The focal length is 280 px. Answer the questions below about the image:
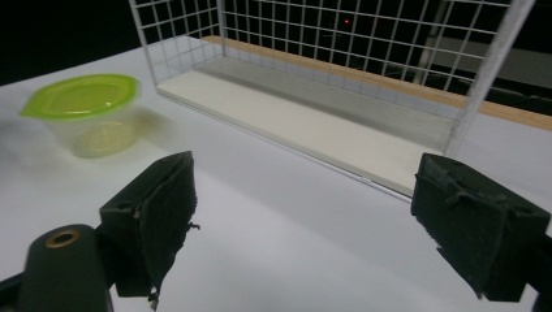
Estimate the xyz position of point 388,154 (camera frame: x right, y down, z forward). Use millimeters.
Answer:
(121, -2, 301)

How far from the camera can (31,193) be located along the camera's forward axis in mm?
272

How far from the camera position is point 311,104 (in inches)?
15.13

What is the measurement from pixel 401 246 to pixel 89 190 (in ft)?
0.96

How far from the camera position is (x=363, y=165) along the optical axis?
0.939 feet

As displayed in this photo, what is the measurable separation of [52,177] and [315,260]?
10.89 inches

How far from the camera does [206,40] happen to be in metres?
0.66

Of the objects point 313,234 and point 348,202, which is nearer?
point 313,234

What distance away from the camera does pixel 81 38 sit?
615 millimetres

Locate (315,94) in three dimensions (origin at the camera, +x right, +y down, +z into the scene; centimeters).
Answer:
(5.8, -8.9, 40.9)

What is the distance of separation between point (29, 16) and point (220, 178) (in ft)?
1.85

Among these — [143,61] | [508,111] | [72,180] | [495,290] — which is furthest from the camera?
[143,61]

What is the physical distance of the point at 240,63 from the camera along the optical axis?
498 mm

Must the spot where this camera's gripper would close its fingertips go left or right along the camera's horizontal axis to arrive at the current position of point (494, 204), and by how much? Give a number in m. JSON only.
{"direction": "right", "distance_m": 0.036}

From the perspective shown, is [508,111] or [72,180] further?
[508,111]

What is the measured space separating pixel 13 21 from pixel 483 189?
75.0 centimetres

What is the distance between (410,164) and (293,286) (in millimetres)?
174

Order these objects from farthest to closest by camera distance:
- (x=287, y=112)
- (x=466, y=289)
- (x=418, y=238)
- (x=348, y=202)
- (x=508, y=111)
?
(x=508, y=111), (x=287, y=112), (x=348, y=202), (x=418, y=238), (x=466, y=289)

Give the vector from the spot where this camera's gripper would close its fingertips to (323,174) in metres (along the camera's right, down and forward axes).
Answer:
(0.041, 0.014, 0.184)

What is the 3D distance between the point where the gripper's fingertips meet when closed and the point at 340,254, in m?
0.14

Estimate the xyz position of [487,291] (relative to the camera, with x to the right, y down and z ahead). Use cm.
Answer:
(4.6, 3.0, 6.1)

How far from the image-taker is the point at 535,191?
0.28 meters

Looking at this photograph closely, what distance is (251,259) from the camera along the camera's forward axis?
22.0 centimetres

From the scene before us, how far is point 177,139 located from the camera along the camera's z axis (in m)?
0.34

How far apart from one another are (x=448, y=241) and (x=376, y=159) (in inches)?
9.10

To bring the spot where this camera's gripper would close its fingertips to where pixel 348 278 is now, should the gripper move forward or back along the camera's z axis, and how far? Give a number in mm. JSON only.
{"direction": "forward", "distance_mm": 95}

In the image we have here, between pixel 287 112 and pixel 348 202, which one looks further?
pixel 287 112
